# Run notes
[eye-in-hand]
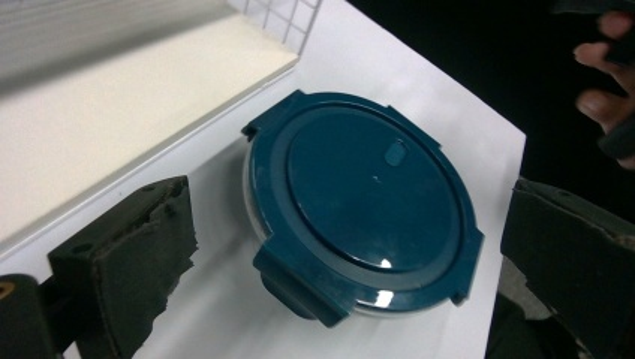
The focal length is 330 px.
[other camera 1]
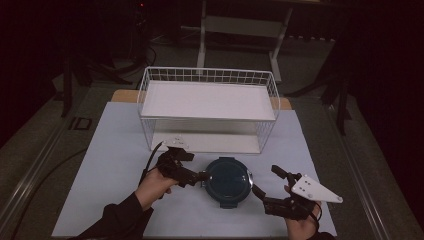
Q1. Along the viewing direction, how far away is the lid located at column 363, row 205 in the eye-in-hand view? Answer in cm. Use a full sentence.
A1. The lid located at column 363, row 205 in the eye-in-hand view sits 17.8 cm from the camera.

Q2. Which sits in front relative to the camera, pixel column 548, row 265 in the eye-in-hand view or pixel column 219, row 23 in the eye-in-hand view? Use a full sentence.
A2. In the comparison between pixel column 548, row 265 in the eye-in-hand view and pixel column 219, row 23 in the eye-in-hand view, the closer to the camera is pixel column 548, row 265 in the eye-in-hand view.

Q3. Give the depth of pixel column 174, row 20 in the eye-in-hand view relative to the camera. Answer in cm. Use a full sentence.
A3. Pixel column 174, row 20 in the eye-in-hand view has a depth from the camera of 28.8 cm.

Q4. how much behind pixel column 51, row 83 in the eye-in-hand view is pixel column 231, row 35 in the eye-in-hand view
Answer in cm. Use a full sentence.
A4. Pixel column 231, row 35 in the eye-in-hand view is farther from the camera than pixel column 51, row 83 in the eye-in-hand view by 9.6 cm.

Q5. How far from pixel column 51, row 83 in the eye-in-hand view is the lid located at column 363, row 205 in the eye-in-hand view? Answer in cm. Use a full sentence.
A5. The direct distance between the lid located at column 363, row 205 in the eye-in-hand view and pixel column 51, row 83 in the eye-in-hand view works out to 21.4 cm.

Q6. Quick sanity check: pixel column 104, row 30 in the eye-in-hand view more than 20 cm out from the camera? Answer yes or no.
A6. yes

